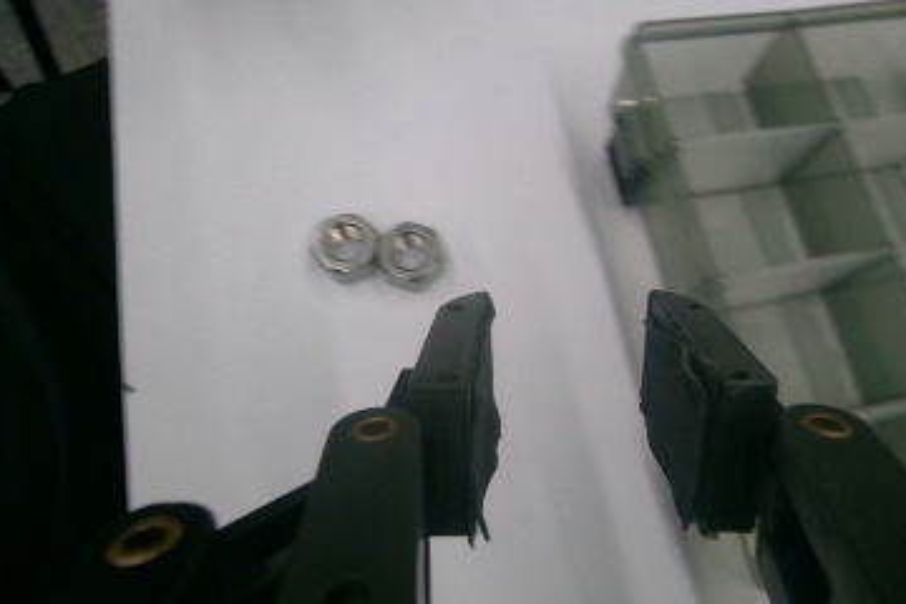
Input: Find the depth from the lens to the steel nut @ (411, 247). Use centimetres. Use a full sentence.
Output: From the lens, the steel nut @ (411, 247) is about 20.2 centimetres away.
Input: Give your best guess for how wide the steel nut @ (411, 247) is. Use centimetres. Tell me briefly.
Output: For the steel nut @ (411, 247), the width is 2.3 centimetres.
